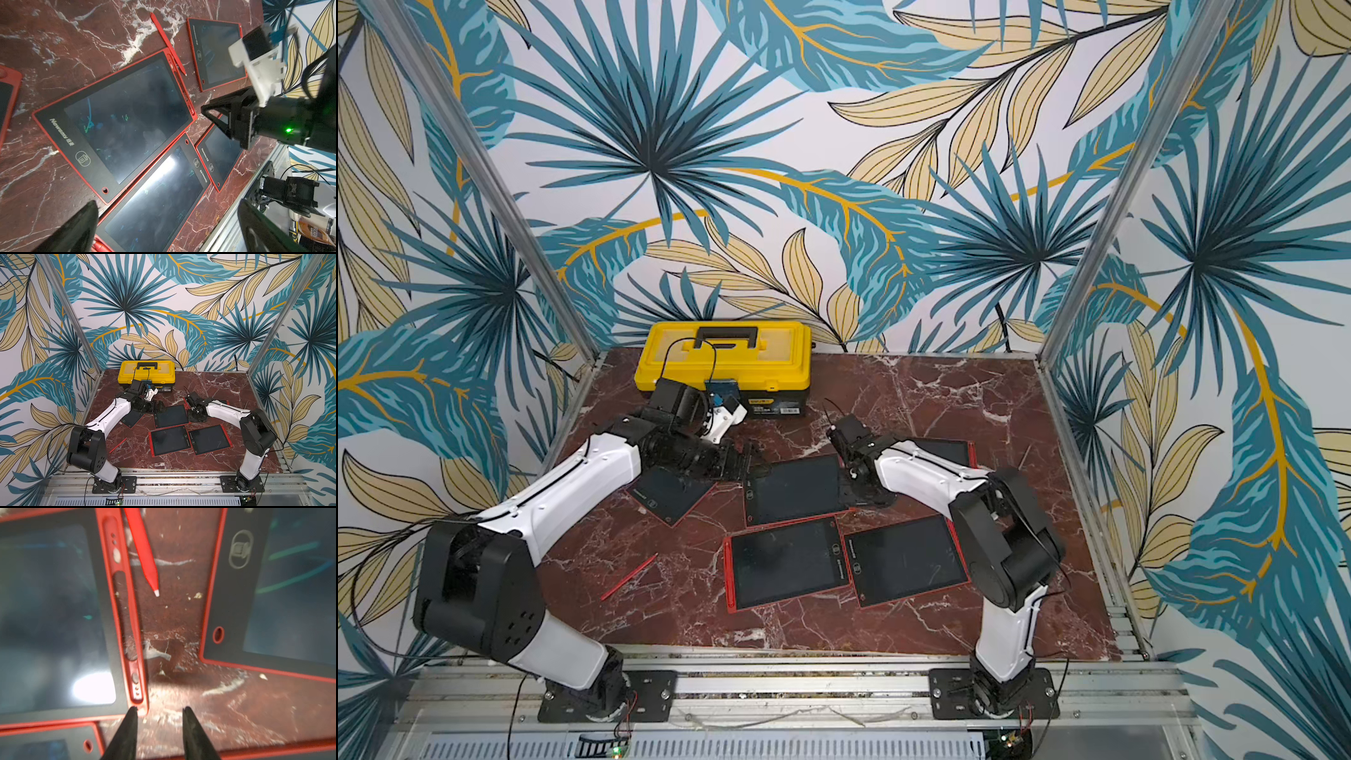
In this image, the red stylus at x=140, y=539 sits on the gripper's left.
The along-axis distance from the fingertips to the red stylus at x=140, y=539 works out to 5.1 cm.
